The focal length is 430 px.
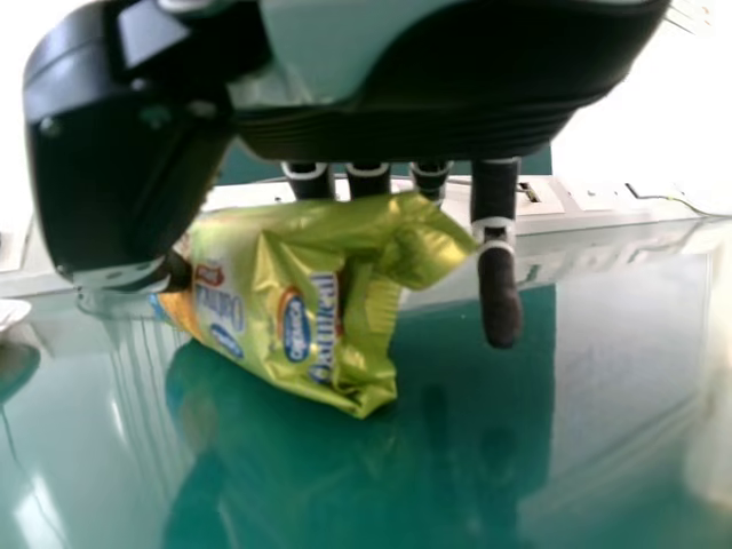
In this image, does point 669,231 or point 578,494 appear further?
point 669,231

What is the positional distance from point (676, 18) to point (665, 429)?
1.256m

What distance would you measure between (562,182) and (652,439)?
65.1 centimetres

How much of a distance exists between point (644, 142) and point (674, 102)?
0.192 metres

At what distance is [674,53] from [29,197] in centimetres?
136.9

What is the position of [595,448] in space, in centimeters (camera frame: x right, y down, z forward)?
(6.7, 5.7, 12.5)

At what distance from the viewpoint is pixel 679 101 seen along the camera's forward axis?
0.902 meters

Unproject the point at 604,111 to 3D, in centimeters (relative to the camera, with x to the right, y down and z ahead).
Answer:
(44.5, -34.0, 79.6)

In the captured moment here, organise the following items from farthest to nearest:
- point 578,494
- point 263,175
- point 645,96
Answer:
point 645,96
point 263,175
point 578,494

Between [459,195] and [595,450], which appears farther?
[459,195]

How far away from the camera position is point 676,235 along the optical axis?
603mm

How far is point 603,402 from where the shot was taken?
0.154 meters

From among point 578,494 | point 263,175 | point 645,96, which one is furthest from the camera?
point 645,96

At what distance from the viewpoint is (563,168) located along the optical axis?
30.09 inches

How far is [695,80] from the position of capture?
93.0cm

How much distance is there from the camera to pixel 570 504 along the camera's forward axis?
0.101 m

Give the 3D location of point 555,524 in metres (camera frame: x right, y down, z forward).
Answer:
(0.042, 0.063, 0.094)

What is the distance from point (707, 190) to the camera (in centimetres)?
90.1

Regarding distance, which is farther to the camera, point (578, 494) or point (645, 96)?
point (645, 96)

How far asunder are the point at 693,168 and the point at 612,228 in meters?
0.508

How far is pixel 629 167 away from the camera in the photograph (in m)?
0.839

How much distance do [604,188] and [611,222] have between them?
0.263ft

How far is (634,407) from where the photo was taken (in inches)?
5.81
